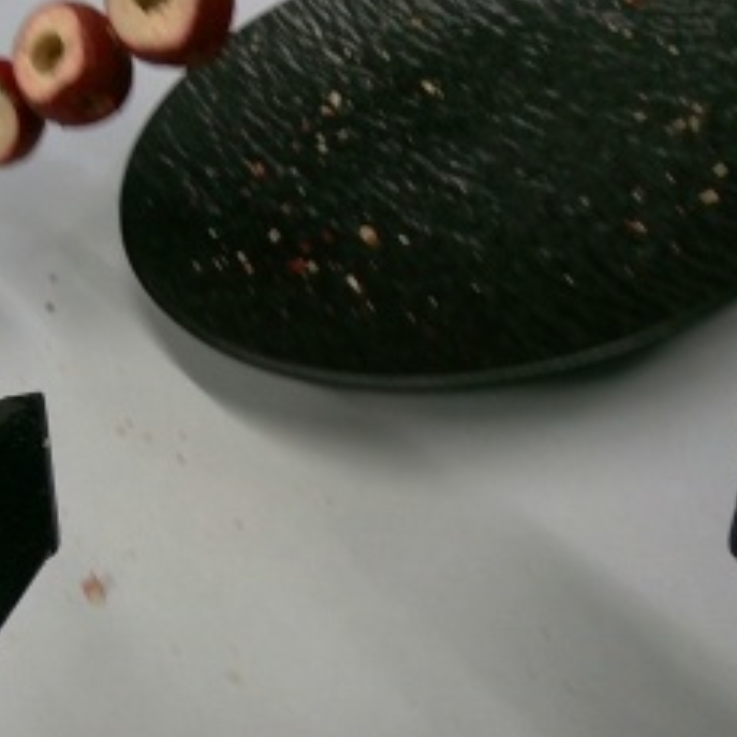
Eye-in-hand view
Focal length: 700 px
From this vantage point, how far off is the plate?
199 mm
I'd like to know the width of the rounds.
29 mm
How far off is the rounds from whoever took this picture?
174 mm
